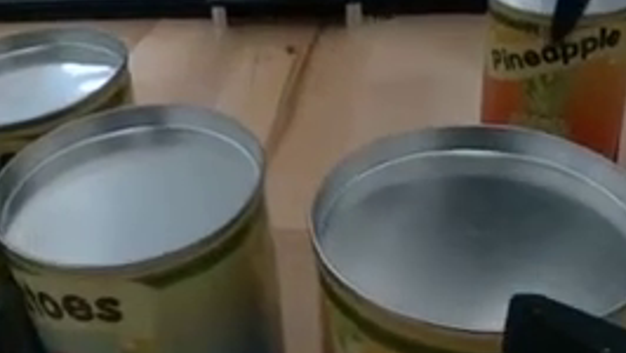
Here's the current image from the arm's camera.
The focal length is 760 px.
Q1. Determine whether the surface at (x=441, y=12) is positioned farther from the camera than the surface at (x=149, y=142). Answer yes or no.
A1. Yes

Q2. Please tell me the depth of the surface at (x=205, y=245) as seen from the camera. In m, please.
A2. 0.162

Q3. Between the surface at (x=561, y=238) and the surface at (x=236, y=196), what's the distance? In m, please.
A3. 0.068

Q4. i need the depth for the surface at (x=389, y=172)
In m, please.
A4. 0.179

Q5. What's the distance to the surface at (x=561, y=238) from the camera position? In m, please.
A5. 0.159

